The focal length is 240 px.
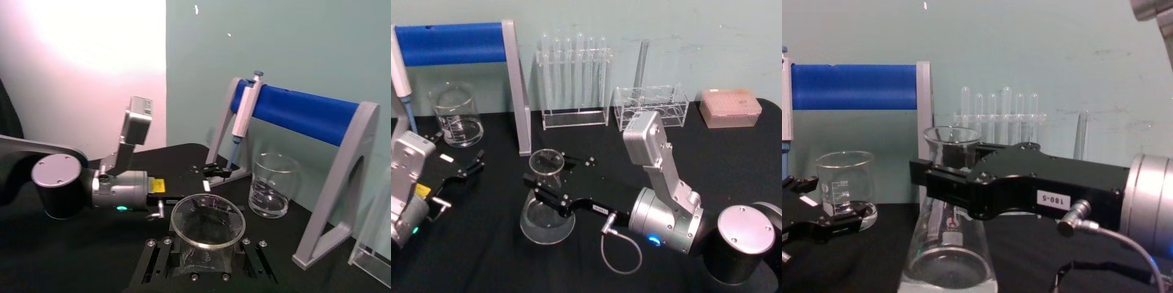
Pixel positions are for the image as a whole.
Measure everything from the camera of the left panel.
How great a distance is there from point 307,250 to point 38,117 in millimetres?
937

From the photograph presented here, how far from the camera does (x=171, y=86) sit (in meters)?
1.028

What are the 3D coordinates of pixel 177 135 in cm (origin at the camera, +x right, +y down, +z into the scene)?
(-7.3, -4.8, 106.4)

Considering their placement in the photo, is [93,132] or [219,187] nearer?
[219,187]

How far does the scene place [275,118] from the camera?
1.508 ft

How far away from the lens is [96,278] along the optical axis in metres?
0.358

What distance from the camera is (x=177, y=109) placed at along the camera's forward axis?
102.0 cm

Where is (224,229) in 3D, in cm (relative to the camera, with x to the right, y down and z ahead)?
(2.2, 5.9, 17.1)

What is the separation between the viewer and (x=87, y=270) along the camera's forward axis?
0.369m

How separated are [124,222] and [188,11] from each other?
0.720m

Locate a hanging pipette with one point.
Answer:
(244, 115)

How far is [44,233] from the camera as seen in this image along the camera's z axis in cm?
43.5

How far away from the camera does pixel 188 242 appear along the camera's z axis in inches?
5.63

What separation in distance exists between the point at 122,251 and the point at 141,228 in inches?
2.40

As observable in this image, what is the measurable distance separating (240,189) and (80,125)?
691 mm

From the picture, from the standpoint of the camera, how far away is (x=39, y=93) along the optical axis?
33.25 inches

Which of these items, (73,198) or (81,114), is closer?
(73,198)

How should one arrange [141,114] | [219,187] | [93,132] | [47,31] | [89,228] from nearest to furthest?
[141,114], [89,228], [219,187], [47,31], [93,132]
